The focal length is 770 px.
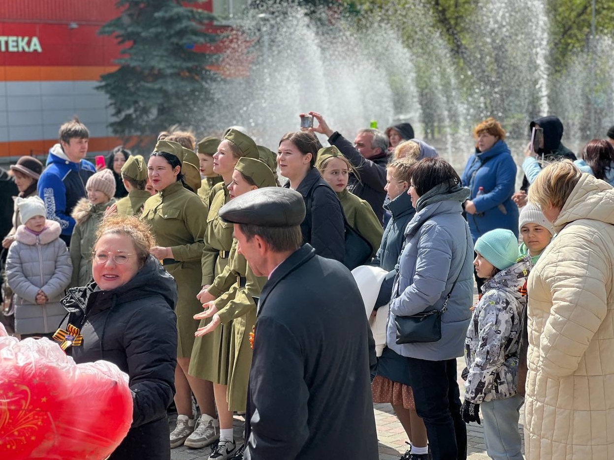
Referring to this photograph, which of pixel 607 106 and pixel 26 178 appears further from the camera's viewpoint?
pixel 607 106

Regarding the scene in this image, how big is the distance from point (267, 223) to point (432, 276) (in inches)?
78.5

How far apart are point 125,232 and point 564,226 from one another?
200 centimetres

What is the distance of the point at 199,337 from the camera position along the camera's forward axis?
5.58 m

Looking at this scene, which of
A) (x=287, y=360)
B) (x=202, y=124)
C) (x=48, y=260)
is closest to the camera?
(x=287, y=360)

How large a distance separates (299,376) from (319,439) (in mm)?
253

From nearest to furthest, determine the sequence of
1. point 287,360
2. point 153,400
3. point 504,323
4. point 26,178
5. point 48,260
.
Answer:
point 287,360, point 153,400, point 504,323, point 48,260, point 26,178

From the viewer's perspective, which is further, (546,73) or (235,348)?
(546,73)

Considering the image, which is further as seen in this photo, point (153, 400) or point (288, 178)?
point (288, 178)

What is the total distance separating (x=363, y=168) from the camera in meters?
6.60

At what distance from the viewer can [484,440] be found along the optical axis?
16.0ft

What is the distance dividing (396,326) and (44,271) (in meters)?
3.70

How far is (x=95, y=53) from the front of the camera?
29594 millimetres

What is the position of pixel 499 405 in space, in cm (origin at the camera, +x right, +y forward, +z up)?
(107, 431, -98)

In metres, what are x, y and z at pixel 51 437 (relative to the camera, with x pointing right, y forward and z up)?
(-0.79, 2.40, -0.64)

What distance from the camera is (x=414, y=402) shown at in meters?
4.82

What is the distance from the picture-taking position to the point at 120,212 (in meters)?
6.39

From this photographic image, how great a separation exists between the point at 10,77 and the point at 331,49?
12359 mm

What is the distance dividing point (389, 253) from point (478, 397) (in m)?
1.19

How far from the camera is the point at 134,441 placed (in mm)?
3279

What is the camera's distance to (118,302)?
3.34 metres

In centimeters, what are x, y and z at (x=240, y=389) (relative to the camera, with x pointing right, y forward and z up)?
(-45, 516, -106)

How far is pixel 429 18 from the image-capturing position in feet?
116
